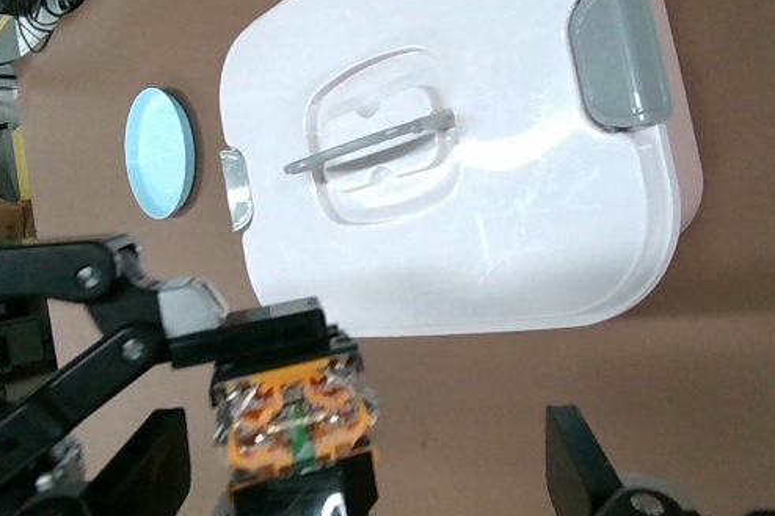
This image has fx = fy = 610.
Measured from the fingertips, the white lidded box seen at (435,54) is 222 mm away.
Relative to the gripper, the switch is on the left.
From the viewpoint of this photo, the switch is 137 mm away.
